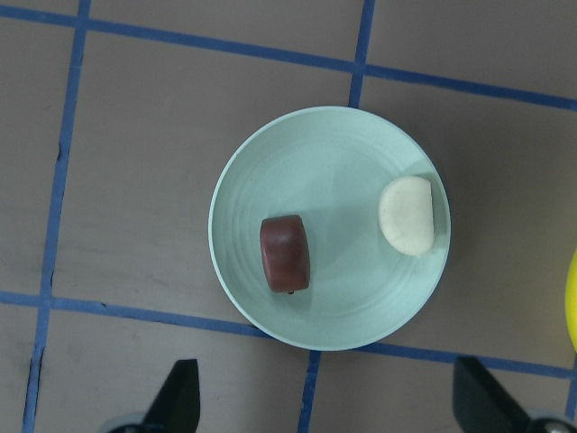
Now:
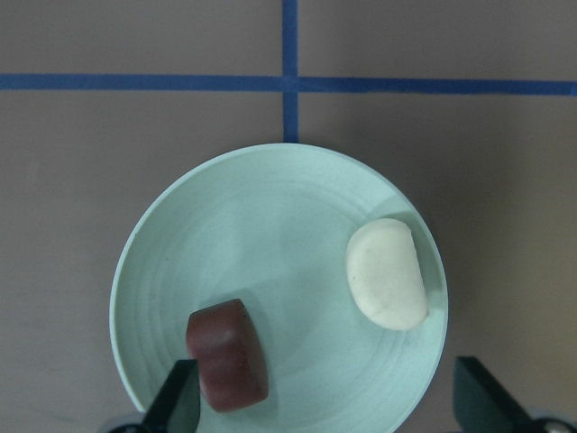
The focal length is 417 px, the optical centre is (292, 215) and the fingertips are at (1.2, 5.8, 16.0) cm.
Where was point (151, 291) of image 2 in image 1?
[237, 200]
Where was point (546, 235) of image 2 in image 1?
[535, 213]
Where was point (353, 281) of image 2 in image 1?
[383, 213]
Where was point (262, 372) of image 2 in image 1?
[307, 269]
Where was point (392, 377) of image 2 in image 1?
[399, 295]
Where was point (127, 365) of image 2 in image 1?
[215, 246]
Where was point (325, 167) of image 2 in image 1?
[375, 131]
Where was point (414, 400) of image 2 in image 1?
[413, 310]
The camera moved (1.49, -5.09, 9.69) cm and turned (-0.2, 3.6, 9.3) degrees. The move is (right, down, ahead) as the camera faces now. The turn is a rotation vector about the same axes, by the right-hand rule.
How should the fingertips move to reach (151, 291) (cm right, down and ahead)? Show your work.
Match in image 1: (237, 200)
Lens distortion: small
Corrected for the turn = (237, 200) rotated by (0.2, -3.6, -9.3) degrees = (208, 210)
Parallax in y = 210 - 291 = -81 px
Pixels from centre = 210 - 215 = -5 px
Depth = (focal length * move down - pixels from centre * move ahead) / parallax = (417 * (-5.09) - (-5) * 9.69) / (-81) = (-2122.53 - (-48.45)) / (-81) = -2074.08 / (-81) = 25.6 cm
Right of the camera = (x - centre x) * depth / focal length = (151 - 292) * 25.6 / 417 = -8.7 cm
Down from the camera = (y - centre y) * depth / focal length = (291 - 215) * 25.6 / 417 = 4.7 cm
Offset = (right, down, depth) - fingertips = (-8.7, 4.7, 25.6) - (1.2, 5.8, 16.0) = (-9.9, -1.1, 9.6) cm
Between the fingers? no
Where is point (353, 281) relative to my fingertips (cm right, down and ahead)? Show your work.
Match in image 1: (383, 213)
Lens distortion: small
Corrected for the turn = (383, 213) rotated by (0.2, -3.6, -9.3) degrees = (354, 199)
Parallax in y = 199 - 281 = -82 px
Pixels from centre = 199 - 215 = -16 px
Depth = (focal length * move down - pixels from centre * move ahead) / parallax = (417 * (-5.09) - (-16) * 9.69) / (-82) = (-2122.53 - (-155.04)) / (-82) = -1967.49 / (-82) = 24.0 cm
Right of the camera = (x - centre x) * depth / focal length = (353 - 292) * 24.0 / 417 = 3.5 cm
Down from the camera = (y - centre y) * depth / focal length = (281 - 215) * 24.0 / 417 = 3.8 cm
Offset = (right, down, depth) - fingertips = (3.5, 3.8, 24.0) - (1.2, 5.8, 16.0) = (2.3, -2.0, 8.0) cm
Between the fingers? no
